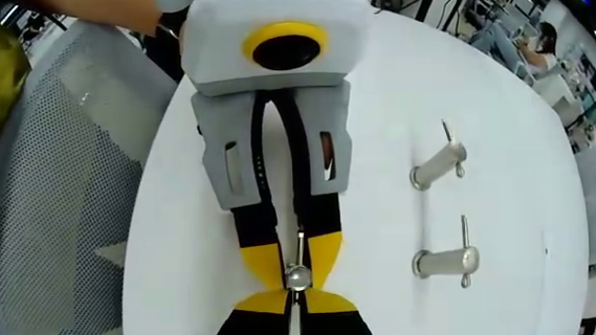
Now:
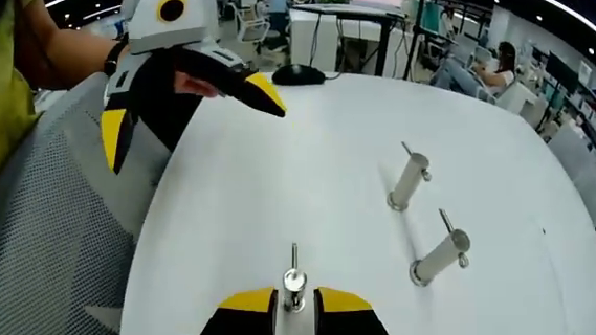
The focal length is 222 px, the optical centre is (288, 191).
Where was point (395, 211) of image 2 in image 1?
[415, 190]
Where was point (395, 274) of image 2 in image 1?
[399, 261]
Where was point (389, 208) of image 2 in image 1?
[410, 185]
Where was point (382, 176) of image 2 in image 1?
[411, 145]
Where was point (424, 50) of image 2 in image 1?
[470, 6]
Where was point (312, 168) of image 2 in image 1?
hidden
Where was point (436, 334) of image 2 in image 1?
[418, 329]
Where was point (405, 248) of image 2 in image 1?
[416, 234]
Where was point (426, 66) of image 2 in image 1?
[470, 21]
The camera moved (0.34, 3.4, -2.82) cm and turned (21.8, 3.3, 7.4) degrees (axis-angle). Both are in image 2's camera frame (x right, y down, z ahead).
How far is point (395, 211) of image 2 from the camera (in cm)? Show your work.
Same point in image 1: (415, 190)
Lens distortion: too large to triangulate
Depth ≈ 21.4 cm
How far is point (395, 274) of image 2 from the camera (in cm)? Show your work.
Same point in image 1: (399, 261)
Lens distortion: too large to triangulate
Depth ≈ 16.9 cm
